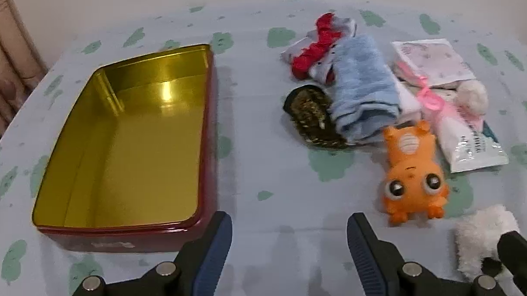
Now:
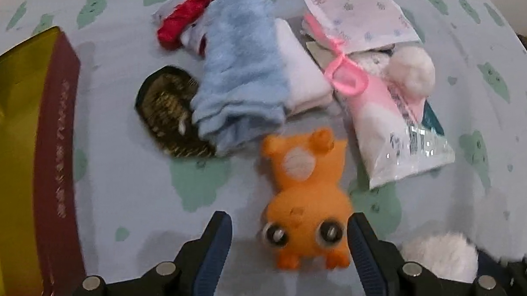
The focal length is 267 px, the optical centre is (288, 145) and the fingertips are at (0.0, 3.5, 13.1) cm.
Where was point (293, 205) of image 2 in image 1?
[407, 166]
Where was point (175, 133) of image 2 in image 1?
[316, 128]
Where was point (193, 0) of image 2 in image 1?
[317, 45]
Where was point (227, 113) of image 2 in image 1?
[363, 109]
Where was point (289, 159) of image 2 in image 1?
[402, 140]
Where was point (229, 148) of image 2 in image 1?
[356, 140]
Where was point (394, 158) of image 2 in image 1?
[466, 153]
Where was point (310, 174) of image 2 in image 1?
[416, 149]
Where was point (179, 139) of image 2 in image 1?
[318, 132]
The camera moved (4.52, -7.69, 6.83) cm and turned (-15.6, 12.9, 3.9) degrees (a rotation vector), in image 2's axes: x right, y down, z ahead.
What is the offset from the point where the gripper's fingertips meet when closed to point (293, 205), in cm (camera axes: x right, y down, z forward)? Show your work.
Match in image 1: (407, 166)
Lens distortion: small
Without the rotation = (407, 166) rotated by (15.6, -12.9, -3.9) degrees = (340, 88)
Shift in y = 88 - 205 = -117 px
Pixels from centre = 88 - 145 = -57 px
Depth = (focal length · move down - pixels from centre · move ahead) / shift = (267 · (-7.69) - (-57) · 6.83) / (-117) = (-2053.23 - (-389.31)) / (-117) = -1663.92 / (-117) = 14.2 cm
Right of the camera = (x - centre x) · depth / focal length = (293 - 288) · 14.2 / 267 = 0.3 cm
Down from the camera = (y - centre y) · depth / focal length = (205 - 145) · 14.2 / 267 = 3.2 cm
Offset = (right, down, depth) - fingertips = (0.3, 3.2, 14.2) - (0.0, 3.5, 13.1) = (0.3, -0.3, 1.1) cm
Between the fingers? maybe
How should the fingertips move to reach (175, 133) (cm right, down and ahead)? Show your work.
Match in image 1: (316, 128)
Lens distortion: small
Without the rotation = (316, 128) rotated by (15.6, -12.9, -3.9) degrees = (251, 52)
Shift in y = 52 - 133 = -81 px
Pixels from centre = 52 - 145 = -93 px
Depth = (focal length · move down - pixels from centre · move ahead) / shift = (267 · (-7.69) - (-93) · 6.83) / (-81) = (-2053.23 - (-635.19)) / (-81) = -1418.04 / (-81) = 17.5 cm
Right of the camera ≈ -7.9 cm
Down from the camera ≈ -0.9 cm
Offset = (right, down, depth) - fingertips = (-7.9, -0.9, 17.5) - (0.0, 3.5, 13.1) = (-7.9, -4.4, 4.4) cm
Between the fingers? no
